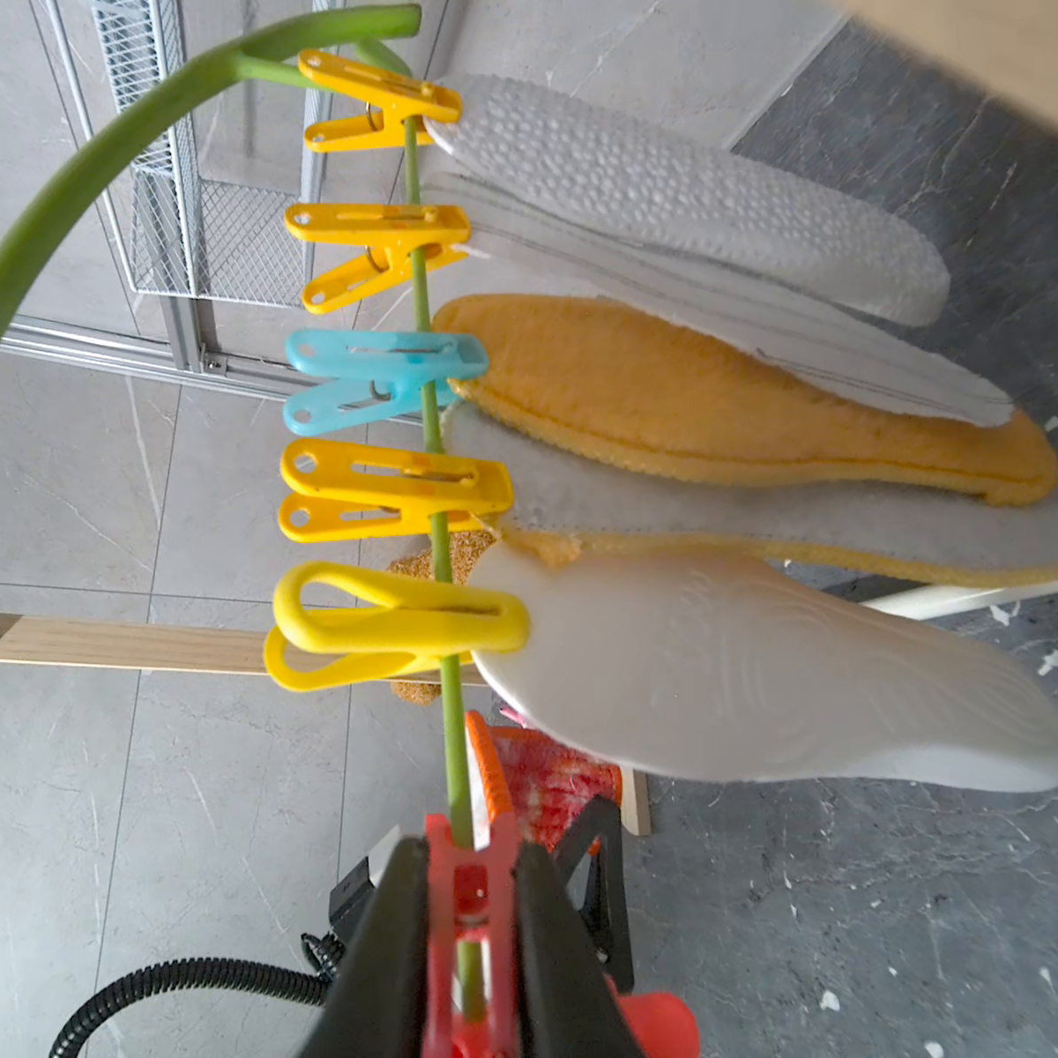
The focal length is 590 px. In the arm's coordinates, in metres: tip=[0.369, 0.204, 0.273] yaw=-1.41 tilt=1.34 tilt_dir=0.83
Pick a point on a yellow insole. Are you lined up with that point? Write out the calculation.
Yellow insole: at (642, 394)
Going straight down, the gripper lands at: (482, 868)
Offset right in the picture: about -0.021 m, ignoring height (the point only appears right of the landing spot because of the viewpoint)
Offset up in the picture: about 0.114 m
Picture right, in the arm's axes = (cos(yaw), sin(yaw)) = (cos(-1.41), sin(-1.41)) = (0.160, -0.987)
Picture up, in the arm's axes = (-sin(yaw), cos(yaw)) = (0.987, 0.160)
Move = offset right * picture right + offset up * picture up = -0.021 * (0.160, -0.987) + 0.114 * (0.987, 0.160) = (0.109, 0.039) m
New position = tip + move = (0.369, 0.204) + (0.109, 0.039) = (0.478, 0.243) m
Length of the move = sqrt(0.109^2 + 0.039^2) = 0.116 m
Lined up (within 0.02 m)? 0.116 >= 0.02, so no
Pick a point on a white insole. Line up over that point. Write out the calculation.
White insole: at (589, 163)
Going straight down, the gripper lands at: (482, 868)
Offset right in the picture: about -0.009 m, ignoring height (the point only appears right of the landing spot because of the viewpoint)
Offset up in the picture: about 0.183 m
Picture right, in the arm's axes = (cos(yaw), sin(yaw)) = (cos(-1.41), sin(-1.41)) = (0.160, -0.987)
Picture up, in the arm's axes = (-sin(yaw), cos(yaw)) = (0.987, 0.160)
Move = offset right * picture right + offset up * picture up = -0.009 * (0.160, -0.987) + 0.183 * (0.987, 0.160) = (0.179, 0.038) m
New position = tip + move = (0.369, 0.204) + (0.179, 0.038) = (0.548, 0.242) m
Length of the move = sqrt(0.179^2 + 0.038^2) = 0.183 m
Lined up to begin with (within 0.02 m)? 0.183 >= 0.02, so no
